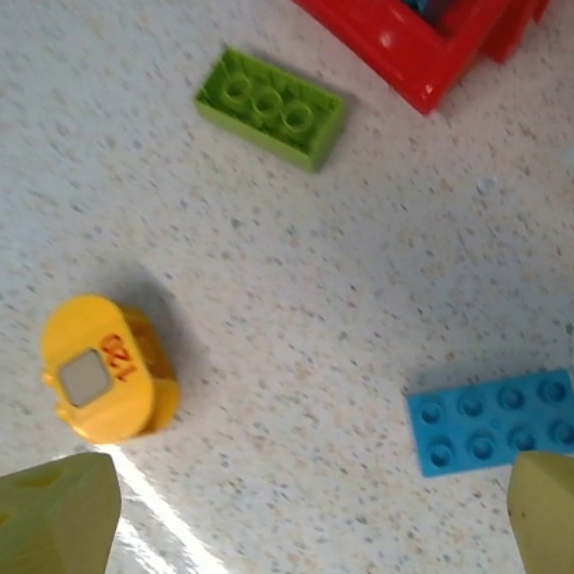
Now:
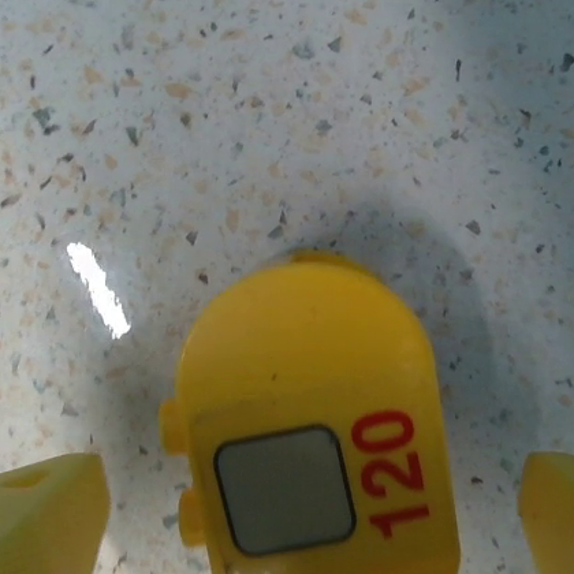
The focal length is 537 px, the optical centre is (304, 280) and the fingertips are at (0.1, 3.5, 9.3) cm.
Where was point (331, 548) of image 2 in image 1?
[106, 394]
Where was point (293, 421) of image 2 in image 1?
[80, 349]
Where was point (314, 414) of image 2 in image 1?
[87, 344]
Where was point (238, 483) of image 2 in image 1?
[69, 381]
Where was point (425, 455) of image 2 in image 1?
[127, 347]
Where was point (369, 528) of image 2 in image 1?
[117, 380]
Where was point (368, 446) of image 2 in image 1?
[108, 350]
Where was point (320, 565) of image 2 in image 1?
[103, 401]
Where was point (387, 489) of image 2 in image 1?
[119, 364]
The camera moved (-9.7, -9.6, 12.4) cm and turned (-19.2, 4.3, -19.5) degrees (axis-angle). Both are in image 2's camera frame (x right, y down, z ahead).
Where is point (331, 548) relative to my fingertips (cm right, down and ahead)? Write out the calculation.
Same point in image 1: (106, 394)
Lens distortion: small
Corrected for the turn = (106, 394) rotated by (19.2, -4.3, 19.5) degrees = (61, 133)
Parallax in y = 133 - 548 = -415 px
Pixels from centre = 133 - 280 = -147 px
Depth = (focal length × move down - pixels from centre × move ahead) / parallax = (537 × (-9.6) - (-147) × 12.4) / (-415) = (-5155.2 - (-1822.8)) / (-415) = -3332.4 / (-415) = 8.0 cm
Right of the camera = (x - centre x) × depth / focal length = (331 - 304) × 8.0 / 537 = 0.4 cm
Down from the camera = (y - centre y) × depth / focal length = (548 - 280) × 8.0 / 537 = 4.0 cm
Offset = (right, down, depth) - fingertips = (0.4, 4.0, 8.0) - (0.1, 3.5, 9.3) = (0.3, 0.5, -1.3) cm
If I closed now, would that point be between the fingertips? yes
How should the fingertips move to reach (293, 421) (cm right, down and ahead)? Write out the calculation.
Same point in image 1: (80, 349)
Lens distortion: small
Corrected for the turn = (80, 349) rotated by (19.2, -4.3, 19.5) degrees = (43, 76)
Parallax in y = 76 - 421 = -345 px
Pixels from centre = 76 - 280 = -204 px
Depth = (focal length × move down - pixels from centre × move ahead) / parallax = (537 × (-9.6) - (-204) × 12.4) / (-345) = (-5155.2 - (-2529.6)) / (-345) = -2625.6 / (-345) = 7.6 cm
Right of the camera = (x - centre x) × depth / focal length = (293 - 304) × 7.6 / 537 = -0.2 cm
Down from the camera = (y - centre y) × depth / focal length = (421 - 280) × 7.6 / 537 = 2.0 cm
Offset = (right, down, depth) - fingertips = (-0.2, 2.0, 7.6) - (0.1, 3.5, 9.3) = (-0.3, -1.5, -1.7) cm
If I closed now, would that point be between the fingertips? no
